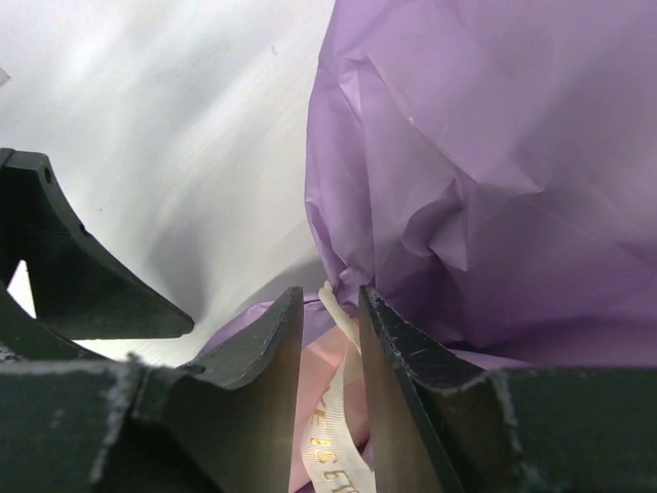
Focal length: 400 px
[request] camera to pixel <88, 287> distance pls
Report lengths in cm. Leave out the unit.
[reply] 21.0
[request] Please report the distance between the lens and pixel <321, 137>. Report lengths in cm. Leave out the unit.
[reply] 17.6
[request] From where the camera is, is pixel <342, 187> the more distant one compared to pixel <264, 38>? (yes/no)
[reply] No.
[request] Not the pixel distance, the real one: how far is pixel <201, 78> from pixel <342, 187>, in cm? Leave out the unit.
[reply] 14.4
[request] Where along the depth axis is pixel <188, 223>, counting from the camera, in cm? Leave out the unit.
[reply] 25.0
